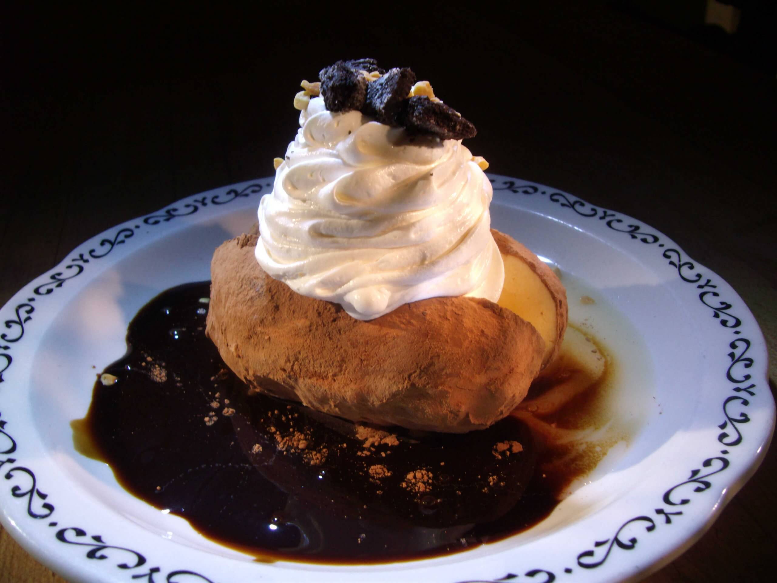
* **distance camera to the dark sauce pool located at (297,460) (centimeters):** 31.2
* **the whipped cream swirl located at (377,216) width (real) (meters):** 0.076
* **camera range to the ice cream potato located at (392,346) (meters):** 0.296
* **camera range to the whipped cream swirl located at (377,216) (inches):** 11.6
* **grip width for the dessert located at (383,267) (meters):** 0.119
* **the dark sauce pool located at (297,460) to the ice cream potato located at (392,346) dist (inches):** 2.1
